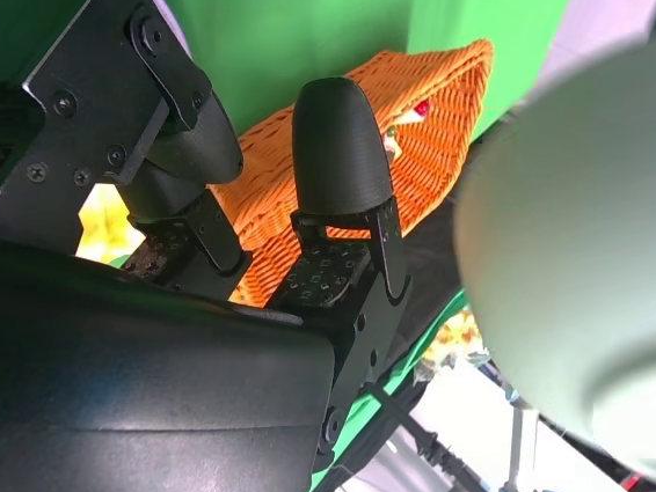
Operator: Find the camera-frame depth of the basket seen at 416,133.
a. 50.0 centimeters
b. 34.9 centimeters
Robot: a
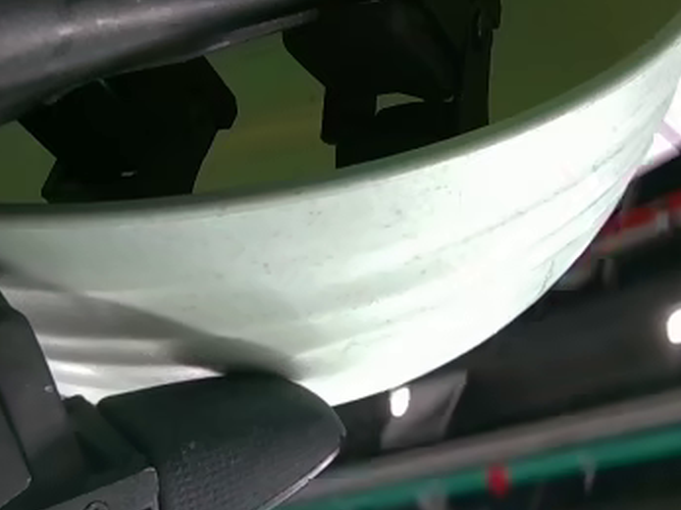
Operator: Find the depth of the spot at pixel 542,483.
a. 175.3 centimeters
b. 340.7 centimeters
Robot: b
